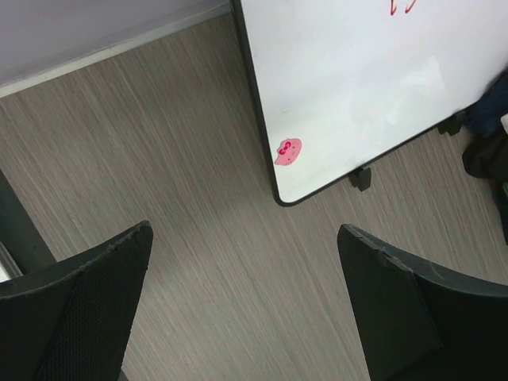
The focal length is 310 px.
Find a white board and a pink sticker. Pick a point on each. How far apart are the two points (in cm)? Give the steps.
White board: pixel (357, 75), depth ≈ 25.8 cm
Pink sticker: pixel (290, 148), depth ≈ 27.3 cm
Offset across the image ≈ 8.0 cm
Depth offset = 27.3 - 25.8 = 1.5 cm
Distance = √(offset across the image² + depth offset²) = √(8.0² + 1.5²) = 8.1 cm
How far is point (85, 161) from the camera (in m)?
0.299
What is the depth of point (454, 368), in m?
0.071
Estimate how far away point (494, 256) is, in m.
0.435
